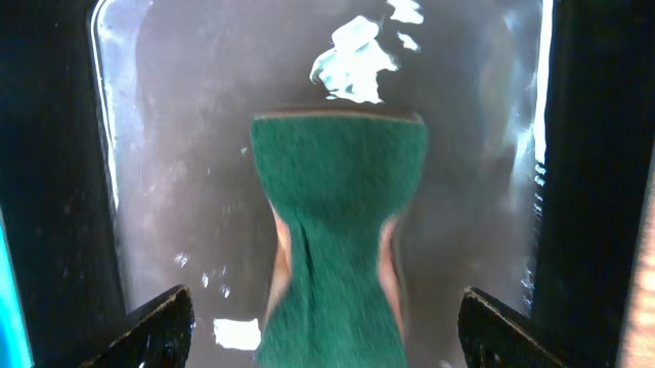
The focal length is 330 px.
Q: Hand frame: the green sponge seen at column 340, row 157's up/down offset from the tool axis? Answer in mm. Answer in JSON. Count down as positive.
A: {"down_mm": -37}
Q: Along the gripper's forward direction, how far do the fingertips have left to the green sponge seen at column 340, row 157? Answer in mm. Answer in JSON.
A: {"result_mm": 20}
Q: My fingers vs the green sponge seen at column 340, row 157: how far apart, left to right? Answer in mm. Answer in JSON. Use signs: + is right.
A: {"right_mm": 5}
